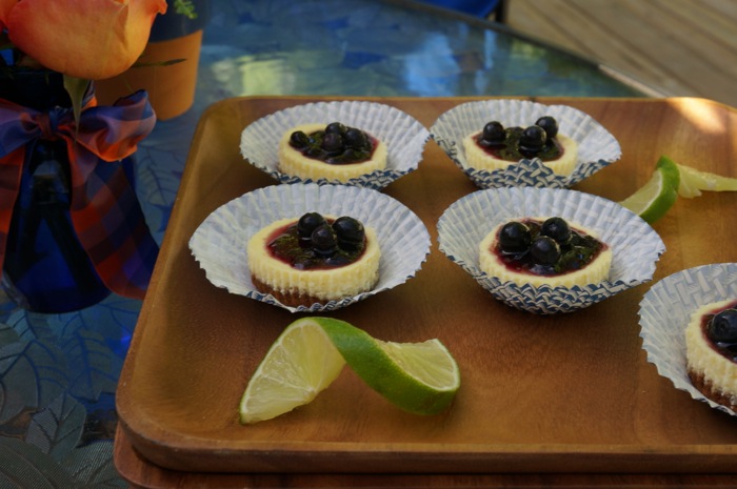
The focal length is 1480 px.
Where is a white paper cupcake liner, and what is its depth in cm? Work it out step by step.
Location: (299, 202)
Edge pixels: (190, 240), (425, 231)
Size in pixels = sqrt((425 - 190)^2 + (240 - 231)^2) = 235 px
True size ≈ 10.3 cm
Distance = focal length * true size / size in pixels = 1480 * 10.3 / 235 = 64.9 cm
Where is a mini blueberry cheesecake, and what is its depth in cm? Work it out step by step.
Location: (314, 259)
Edge pixels: (249, 262), (380, 256)
Size in pixels = sqrt((380 - 249)^2 + (262 - 256)^2) = 131 px
True size ≈ 5.5 cm
Distance = focal length * true size / size in pixels = 1480 * 5.5 / 131 = 62.1 cm
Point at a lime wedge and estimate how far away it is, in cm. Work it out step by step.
Location: (362, 353)
Edge pixels: (255, 372), (457, 368)
Size in pixels = sqrt((457 - 255)^2 + (372 - 368)^2) = 202 px
True size ≈ 7.4 cm
Distance = focal length * true size / size in pixels = 1480 * 7.4 / 202 = 54.2 cm
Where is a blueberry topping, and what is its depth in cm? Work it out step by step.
Location: (545, 246)
Edge pixels: (498, 243), (603, 248)
Size in pixels = sqrt((603 - 498)^2 + (248 - 243)^2) = 105 px
True size ≈ 4.4 cm
Distance = focal length * true size / size in pixels = 1480 * 4.4 / 105 = 62.0 cm
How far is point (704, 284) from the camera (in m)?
0.59
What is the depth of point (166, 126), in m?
0.79
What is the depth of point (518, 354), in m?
0.58
